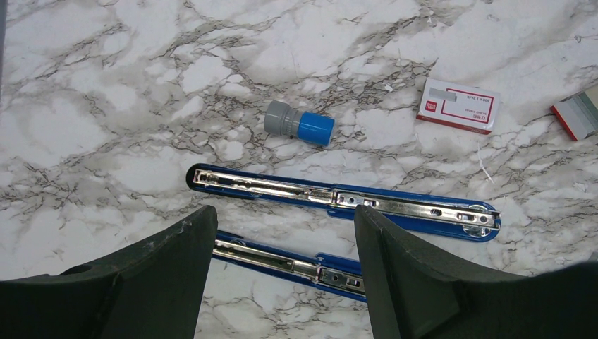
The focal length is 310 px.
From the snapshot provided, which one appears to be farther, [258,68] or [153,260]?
[258,68]

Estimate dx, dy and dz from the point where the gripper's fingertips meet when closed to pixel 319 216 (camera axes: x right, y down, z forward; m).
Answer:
(0.024, 0.023, 0.147)

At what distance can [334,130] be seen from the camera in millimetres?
309

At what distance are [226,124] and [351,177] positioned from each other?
0.14 metres

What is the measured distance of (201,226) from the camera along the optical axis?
12.3cm

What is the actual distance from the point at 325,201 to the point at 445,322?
21.2 cm

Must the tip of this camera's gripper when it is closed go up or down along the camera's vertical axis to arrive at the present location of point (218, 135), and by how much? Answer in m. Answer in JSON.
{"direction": "up", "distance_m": 0.059}

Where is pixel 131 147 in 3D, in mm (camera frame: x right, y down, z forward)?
(-189, -28, 337)

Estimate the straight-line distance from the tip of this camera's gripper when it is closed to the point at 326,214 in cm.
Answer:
15.1

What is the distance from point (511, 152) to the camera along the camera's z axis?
28.2 centimetres

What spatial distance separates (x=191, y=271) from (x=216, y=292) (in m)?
0.21

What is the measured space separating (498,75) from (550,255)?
0.17 meters

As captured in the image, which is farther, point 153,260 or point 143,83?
point 143,83

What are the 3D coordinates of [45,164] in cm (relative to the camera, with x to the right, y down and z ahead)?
(-29.6, -0.9, 34.8)

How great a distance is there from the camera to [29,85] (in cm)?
37.1

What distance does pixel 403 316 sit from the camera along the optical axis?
0.08 metres

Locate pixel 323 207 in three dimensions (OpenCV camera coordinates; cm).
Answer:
(1.9, 3.1, 27.4)

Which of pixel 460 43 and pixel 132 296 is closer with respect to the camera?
pixel 132 296

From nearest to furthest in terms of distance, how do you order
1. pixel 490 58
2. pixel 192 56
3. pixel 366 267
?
pixel 366 267 < pixel 490 58 < pixel 192 56

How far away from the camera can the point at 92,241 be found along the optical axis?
1.062 feet

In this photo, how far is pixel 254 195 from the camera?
28.3cm

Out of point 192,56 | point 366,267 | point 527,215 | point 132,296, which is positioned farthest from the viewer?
point 192,56

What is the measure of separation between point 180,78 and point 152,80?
34mm

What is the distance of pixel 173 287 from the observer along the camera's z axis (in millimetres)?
95

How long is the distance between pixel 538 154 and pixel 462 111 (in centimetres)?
7.9

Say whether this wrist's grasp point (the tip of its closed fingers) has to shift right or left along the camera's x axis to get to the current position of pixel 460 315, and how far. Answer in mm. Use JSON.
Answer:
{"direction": "right", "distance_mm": 36}

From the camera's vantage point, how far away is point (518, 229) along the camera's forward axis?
270 millimetres
